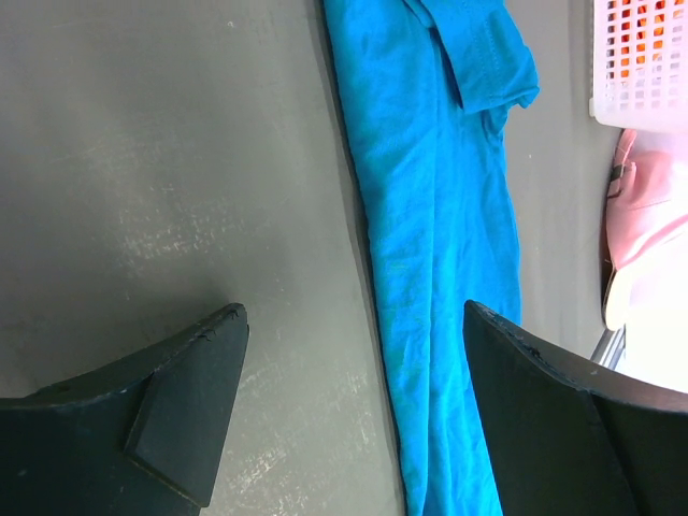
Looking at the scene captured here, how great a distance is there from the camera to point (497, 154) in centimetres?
26.6

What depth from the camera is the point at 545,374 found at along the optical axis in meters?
0.083

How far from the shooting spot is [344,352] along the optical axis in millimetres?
198

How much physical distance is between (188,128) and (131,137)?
0.018 metres

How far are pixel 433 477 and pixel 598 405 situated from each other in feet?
0.681

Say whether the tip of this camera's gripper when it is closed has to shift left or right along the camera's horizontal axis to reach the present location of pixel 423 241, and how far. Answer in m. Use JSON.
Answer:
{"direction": "right", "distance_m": 0.034}

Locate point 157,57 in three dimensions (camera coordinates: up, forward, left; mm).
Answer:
(60, 123, 57)

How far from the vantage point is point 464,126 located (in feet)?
0.767

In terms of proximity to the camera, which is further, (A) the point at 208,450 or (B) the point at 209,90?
(B) the point at 209,90

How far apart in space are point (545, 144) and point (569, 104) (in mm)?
73

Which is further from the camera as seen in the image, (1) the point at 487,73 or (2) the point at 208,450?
(1) the point at 487,73

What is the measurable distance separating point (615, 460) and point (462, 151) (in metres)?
0.197

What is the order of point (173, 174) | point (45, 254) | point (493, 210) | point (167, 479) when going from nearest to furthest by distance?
point (167, 479)
point (45, 254)
point (173, 174)
point (493, 210)

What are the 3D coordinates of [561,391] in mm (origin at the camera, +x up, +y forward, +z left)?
(-24, 76, -39)

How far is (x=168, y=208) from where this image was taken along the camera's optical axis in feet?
0.427

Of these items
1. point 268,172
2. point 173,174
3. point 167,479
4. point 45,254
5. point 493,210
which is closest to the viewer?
point 167,479

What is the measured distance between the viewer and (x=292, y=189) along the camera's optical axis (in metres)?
0.165

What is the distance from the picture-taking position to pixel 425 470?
0.782 ft

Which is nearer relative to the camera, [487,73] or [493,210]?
[487,73]

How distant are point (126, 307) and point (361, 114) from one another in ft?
0.371

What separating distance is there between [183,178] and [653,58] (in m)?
0.452

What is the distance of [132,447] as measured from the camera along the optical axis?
0.074 m

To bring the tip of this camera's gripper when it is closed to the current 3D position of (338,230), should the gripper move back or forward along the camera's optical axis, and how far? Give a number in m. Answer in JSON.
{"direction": "forward", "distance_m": 0.037}

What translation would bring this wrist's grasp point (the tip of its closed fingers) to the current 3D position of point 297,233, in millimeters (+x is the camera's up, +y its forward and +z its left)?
(29, 20, 22)

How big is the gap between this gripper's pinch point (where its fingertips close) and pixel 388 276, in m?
0.051

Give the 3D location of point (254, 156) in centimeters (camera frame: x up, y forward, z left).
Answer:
(3.7, 15.1, 3.4)

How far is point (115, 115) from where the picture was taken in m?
0.116
